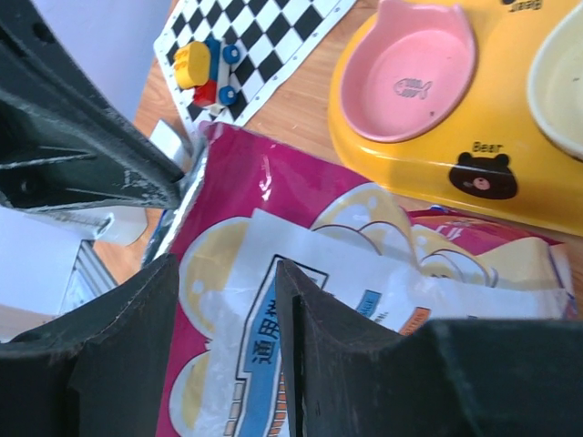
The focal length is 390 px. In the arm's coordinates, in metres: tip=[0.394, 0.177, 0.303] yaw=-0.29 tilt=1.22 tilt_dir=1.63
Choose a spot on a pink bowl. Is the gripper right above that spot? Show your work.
Pink bowl: at (410, 73)
Going straight down, the gripper lands at: (261, 266)
Offset right in the picture ≈ -0.012 m (measured parallel to the ground, though from here the point appears right of the landing spot)
Offset up in the picture ≈ 0.203 m
Picture right, in the arm's axes = (cos(yaw), sin(yaw)) = (cos(-0.29), sin(-0.29)) = (0.958, -0.286)
Picture up, in the arm's axes = (-sin(yaw), cos(yaw)) = (0.286, 0.958)
Move = offset right × picture right + offset up × picture up = -0.012 × (0.958, -0.286) + 0.203 × (0.286, 0.958) = (0.047, 0.198) m
New position = tip + move = (0.394, 0.177) + (0.047, 0.198) = (0.441, 0.375) m
Distance to move = √(0.047² + 0.198²) = 0.204 m
Lined up (within 0.02 m)? 0.204 ≥ 0.02, so no
